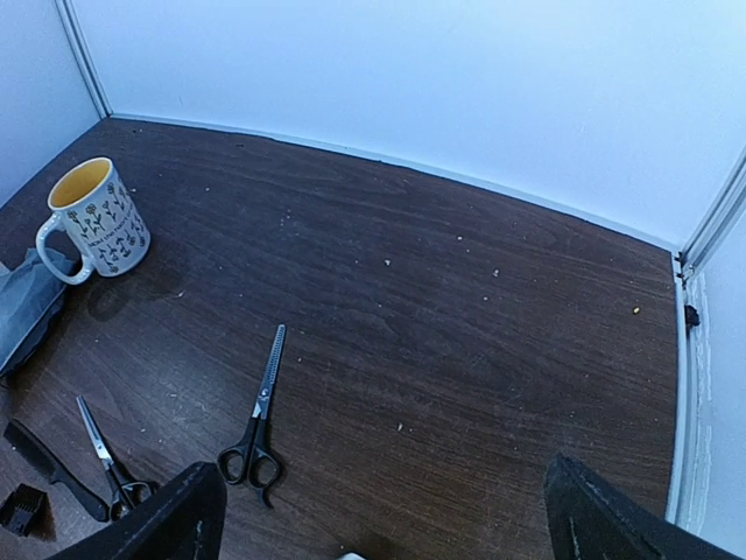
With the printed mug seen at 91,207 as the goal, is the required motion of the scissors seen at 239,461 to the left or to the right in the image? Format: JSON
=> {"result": "left"}
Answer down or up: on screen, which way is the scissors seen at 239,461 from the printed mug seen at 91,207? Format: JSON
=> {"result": "down"}
